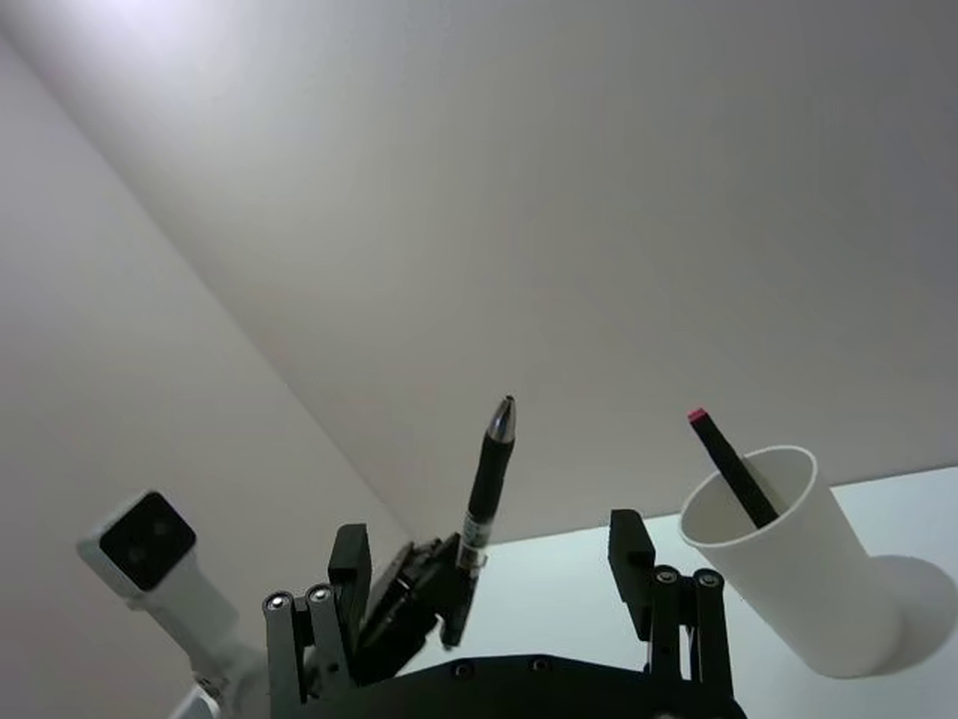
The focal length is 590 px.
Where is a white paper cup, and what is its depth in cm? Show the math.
Pixel: (803, 569)
Opposite edges: (755, 609), (847, 519)
Size in pixels = sqrt((847 - 755)^2 + (609 - 519)^2) = 129 px
Real size: about 7.1 cm
Depth = focal length * real size / size in pixels = 590 * 7.1 / 129 = 32.5 cm
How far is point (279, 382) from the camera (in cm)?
86.5
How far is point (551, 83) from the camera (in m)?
0.445
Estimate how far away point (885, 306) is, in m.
0.391
